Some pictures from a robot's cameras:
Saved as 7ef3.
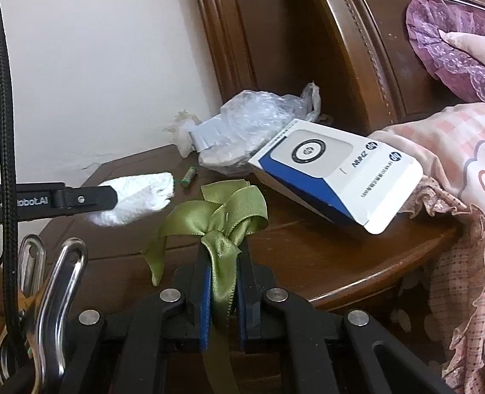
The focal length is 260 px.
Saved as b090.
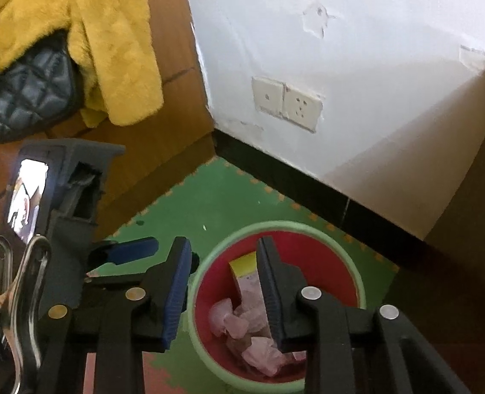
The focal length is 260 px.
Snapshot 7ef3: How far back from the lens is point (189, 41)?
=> around 17 inches
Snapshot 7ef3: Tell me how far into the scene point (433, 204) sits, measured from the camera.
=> around 7 inches
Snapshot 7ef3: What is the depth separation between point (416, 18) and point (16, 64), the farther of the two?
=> around 4 inches
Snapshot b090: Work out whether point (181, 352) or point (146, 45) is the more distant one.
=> point (181, 352)
